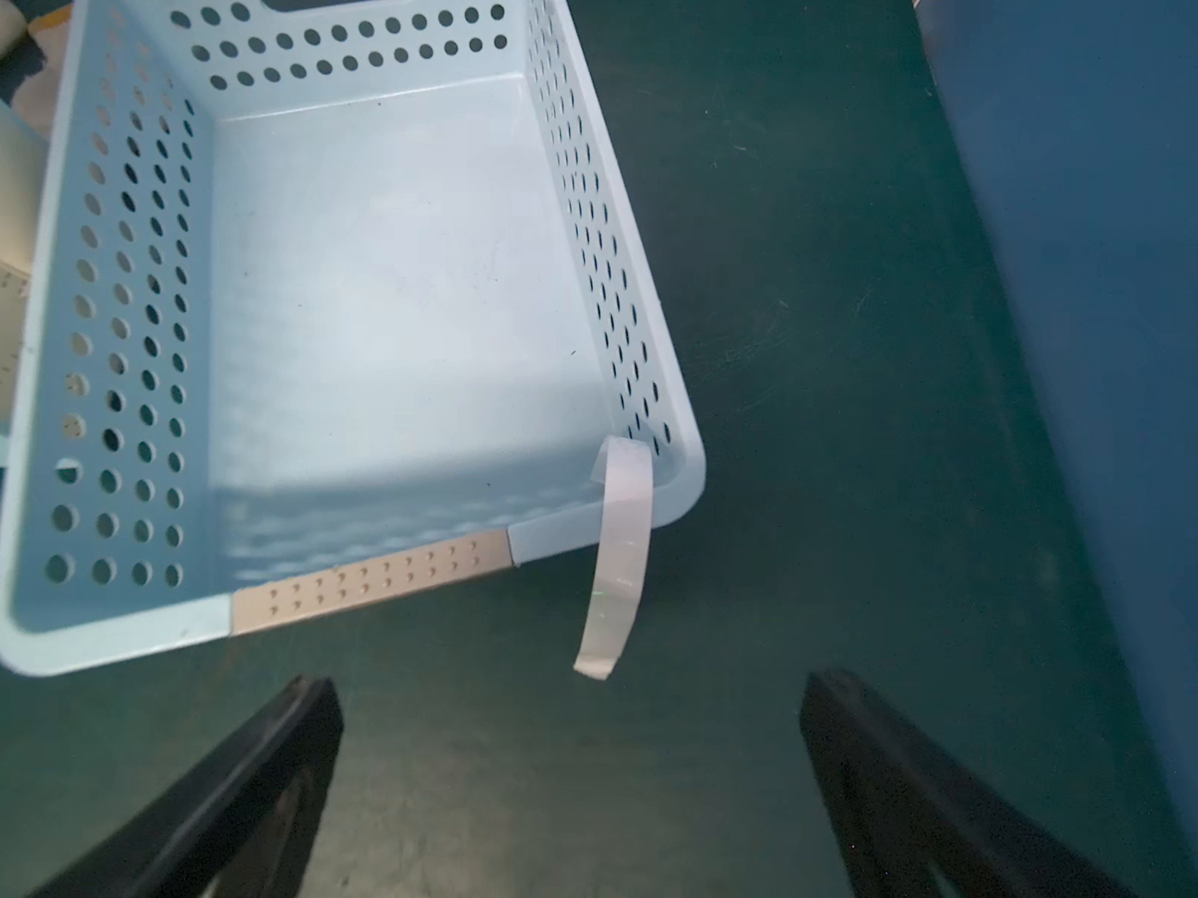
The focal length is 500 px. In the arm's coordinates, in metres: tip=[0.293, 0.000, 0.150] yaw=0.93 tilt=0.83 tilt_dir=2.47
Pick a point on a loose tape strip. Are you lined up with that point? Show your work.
Loose tape strip: at (620, 545)
Where the gripper would land, going straight down: (554, 664)
Error right in the picture ≈ 0.019 m
Error up in the picture ≈ 0.036 m
Picture right, in the arm's axes = (cos(yaw), sin(yaw)) = (cos(0.93), sin(0.93)) = (0.598, 0.802)
Picture up, in the arm's axes = (-sin(yaw), cos(yaw)) = (-0.802, 0.598)
Move = error right × picture right + error up × picture up = 0.019 × (0.598, 0.802) + 0.036 × (-0.802, 0.598) = (-0.018, 0.037) m
New position = tip + move = (0.293, 0.000) + (-0.018, 0.037) = (0.275, 0.037) m
Length of the move = √((-0.018)² + 0.037²) = 0.041 m
Lined up (within 0.02 m)? 0.041 ≥ 0.02, so no
